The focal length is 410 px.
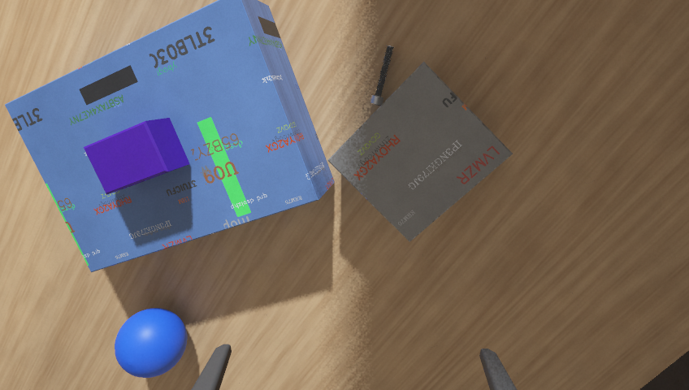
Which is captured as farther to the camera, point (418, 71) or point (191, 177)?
point (191, 177)

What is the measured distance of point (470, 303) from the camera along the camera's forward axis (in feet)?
1.064

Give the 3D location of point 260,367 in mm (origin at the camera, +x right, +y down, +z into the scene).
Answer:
(-77, 158, 378)

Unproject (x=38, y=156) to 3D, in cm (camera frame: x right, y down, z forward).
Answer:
(-22.2, -2.8, 29.9)

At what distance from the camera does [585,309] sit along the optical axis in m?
0.309

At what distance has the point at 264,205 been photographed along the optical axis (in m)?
0.276

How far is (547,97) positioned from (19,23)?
0.409 metres

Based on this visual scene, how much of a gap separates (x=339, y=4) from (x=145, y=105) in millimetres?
147

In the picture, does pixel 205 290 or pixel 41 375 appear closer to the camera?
pixel 205 290

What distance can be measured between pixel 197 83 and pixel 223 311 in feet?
0.676

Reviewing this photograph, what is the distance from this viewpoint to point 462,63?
0.920 feet

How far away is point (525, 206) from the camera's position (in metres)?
0.297

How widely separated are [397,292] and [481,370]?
0.095m

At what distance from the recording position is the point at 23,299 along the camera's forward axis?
409mm

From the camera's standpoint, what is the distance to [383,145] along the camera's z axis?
254 millimetres

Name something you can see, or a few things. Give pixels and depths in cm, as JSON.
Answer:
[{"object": "block", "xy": [136, 154], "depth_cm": 25.3}, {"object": "ball", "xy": [150, 343], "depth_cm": 33.1}, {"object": "box", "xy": [418, 153], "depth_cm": 25.2}, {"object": "bolt", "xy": [380, 84], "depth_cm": 28.7}]

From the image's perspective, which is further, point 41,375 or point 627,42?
point 41,375

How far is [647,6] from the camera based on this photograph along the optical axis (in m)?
0.253
